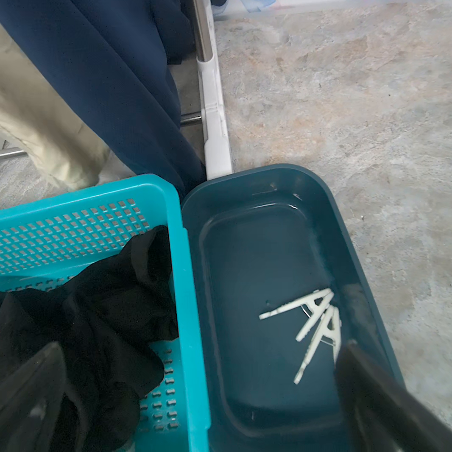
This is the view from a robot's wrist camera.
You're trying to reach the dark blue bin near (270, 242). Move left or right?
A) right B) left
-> A
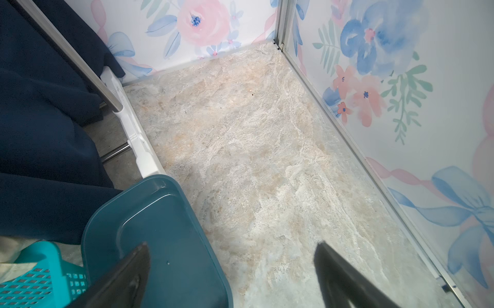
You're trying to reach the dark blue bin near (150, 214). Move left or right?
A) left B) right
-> A
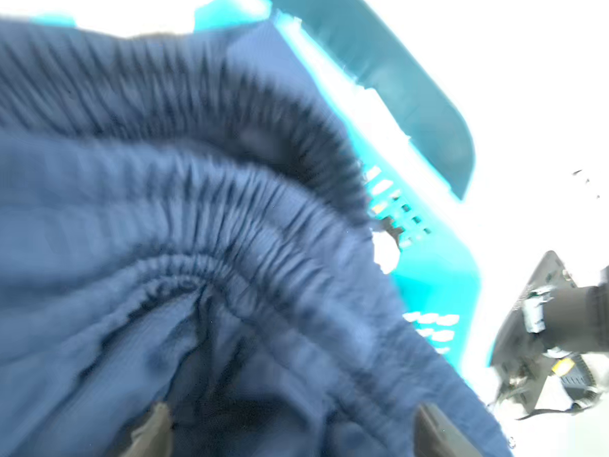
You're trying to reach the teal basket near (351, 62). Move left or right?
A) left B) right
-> B
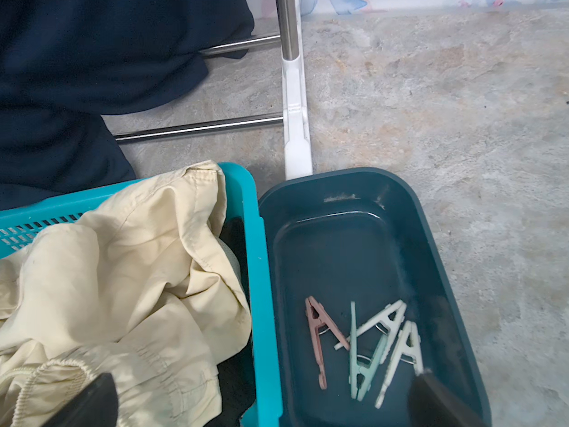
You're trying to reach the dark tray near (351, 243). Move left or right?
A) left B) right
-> B
